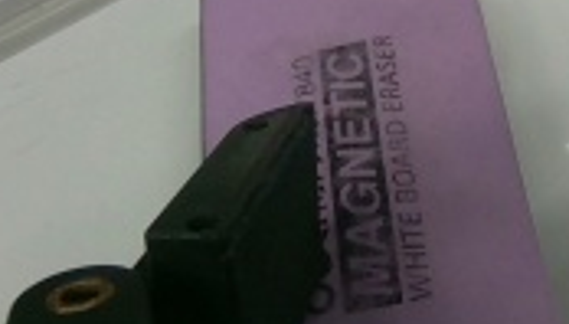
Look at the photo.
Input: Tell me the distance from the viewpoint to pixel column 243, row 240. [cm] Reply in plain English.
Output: Estimated at 7.6 centimeters.
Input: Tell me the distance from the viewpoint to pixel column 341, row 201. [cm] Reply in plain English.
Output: Estimated at 11.6 centimeters.
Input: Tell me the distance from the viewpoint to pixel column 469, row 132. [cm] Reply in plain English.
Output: Estimated at 12.4 centimeters.
